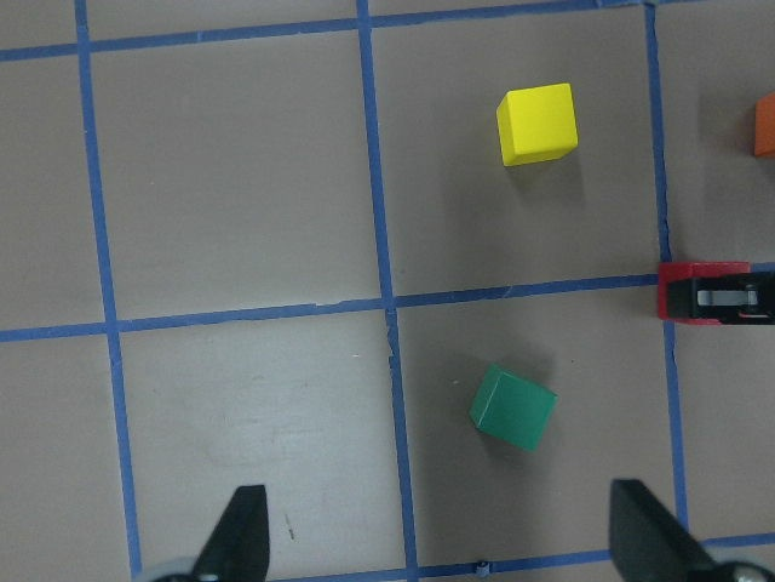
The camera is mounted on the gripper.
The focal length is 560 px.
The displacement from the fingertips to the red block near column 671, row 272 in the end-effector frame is 21.8 centimeters to the right, 4.0 centimeters up and 31.4 centimeters forward.
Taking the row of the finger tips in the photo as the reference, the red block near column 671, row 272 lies above it.
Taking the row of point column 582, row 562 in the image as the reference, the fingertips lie above it.
